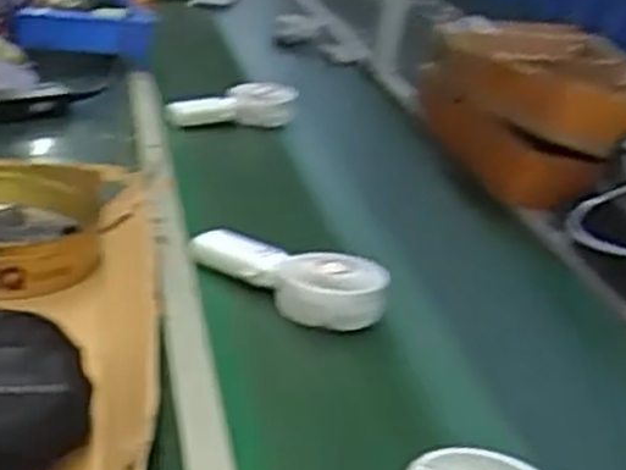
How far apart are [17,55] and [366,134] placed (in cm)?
56.0

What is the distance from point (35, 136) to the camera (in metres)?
1.151

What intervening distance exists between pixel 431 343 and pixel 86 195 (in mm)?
347

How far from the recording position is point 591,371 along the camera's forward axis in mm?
900

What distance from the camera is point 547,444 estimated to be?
0.860 metres

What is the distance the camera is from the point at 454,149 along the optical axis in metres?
1.337

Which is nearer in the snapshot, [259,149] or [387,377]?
[387,377]

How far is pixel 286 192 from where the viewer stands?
1.300 meters

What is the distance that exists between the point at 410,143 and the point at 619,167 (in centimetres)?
42.4

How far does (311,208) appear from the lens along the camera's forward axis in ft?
4.196

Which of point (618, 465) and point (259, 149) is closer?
point (618, 465)

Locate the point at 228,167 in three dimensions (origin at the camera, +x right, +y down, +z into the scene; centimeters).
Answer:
(-11.6, -9.1, 129.4)

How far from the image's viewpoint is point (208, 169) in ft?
4.222

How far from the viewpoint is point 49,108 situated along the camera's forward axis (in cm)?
117.2

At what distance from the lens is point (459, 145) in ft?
4.321

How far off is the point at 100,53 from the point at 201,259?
0.660 meters

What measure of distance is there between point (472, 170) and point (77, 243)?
2.129 ft

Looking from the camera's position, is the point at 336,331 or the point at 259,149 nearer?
the point at 336,331

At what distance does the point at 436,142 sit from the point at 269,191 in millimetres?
268

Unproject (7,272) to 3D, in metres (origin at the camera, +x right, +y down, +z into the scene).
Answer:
(-0.242, 0.029, 0.730)

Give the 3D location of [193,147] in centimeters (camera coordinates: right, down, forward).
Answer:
(-16.3, -12.0, 128.8)
